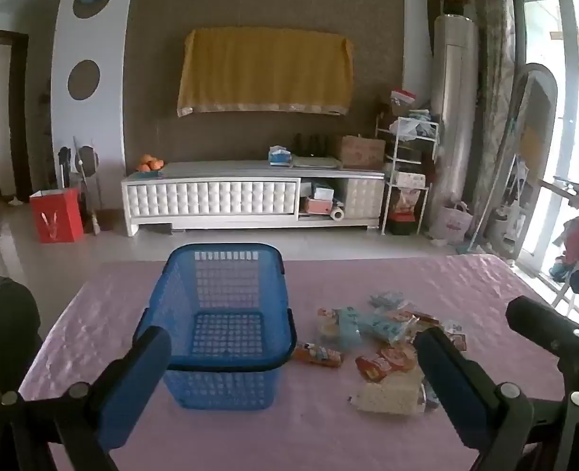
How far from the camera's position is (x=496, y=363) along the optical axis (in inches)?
14.93

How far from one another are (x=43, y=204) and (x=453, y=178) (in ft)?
9.298

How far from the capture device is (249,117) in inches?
72.74

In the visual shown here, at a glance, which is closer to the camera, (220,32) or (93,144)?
(220,32)

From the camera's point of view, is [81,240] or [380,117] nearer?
[81,240]

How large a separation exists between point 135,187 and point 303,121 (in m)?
1.192

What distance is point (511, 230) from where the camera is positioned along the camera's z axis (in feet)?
6.383

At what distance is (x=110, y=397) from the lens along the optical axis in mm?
63

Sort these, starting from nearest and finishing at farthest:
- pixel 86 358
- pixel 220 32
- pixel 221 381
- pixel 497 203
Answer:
pixel 221 381
pixel 86 358
pixel 220 32
pixel 497 203

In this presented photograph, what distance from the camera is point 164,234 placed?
1.755m

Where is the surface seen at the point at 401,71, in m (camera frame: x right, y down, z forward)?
(0.841, -1.247, 1.835)

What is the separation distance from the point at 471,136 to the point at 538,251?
0.954 m

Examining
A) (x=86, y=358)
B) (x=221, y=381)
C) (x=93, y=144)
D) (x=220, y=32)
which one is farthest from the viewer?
(x=93, y=144)

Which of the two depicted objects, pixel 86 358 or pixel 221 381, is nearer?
pixel 221 381

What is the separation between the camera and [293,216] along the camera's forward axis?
1847 millimetres

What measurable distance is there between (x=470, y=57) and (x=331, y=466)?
7.546ft

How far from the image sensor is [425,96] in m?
1.903

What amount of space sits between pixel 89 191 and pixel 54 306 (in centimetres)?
104.8

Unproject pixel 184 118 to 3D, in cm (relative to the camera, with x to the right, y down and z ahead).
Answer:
(-71.5, -80.2, 178.8)

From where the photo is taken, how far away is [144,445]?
250mm

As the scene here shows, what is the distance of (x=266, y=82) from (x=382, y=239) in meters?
1.290

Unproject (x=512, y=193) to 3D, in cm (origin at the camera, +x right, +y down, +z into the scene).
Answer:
(205.6, -40.7, 209.1)

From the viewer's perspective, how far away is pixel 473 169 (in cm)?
185.1
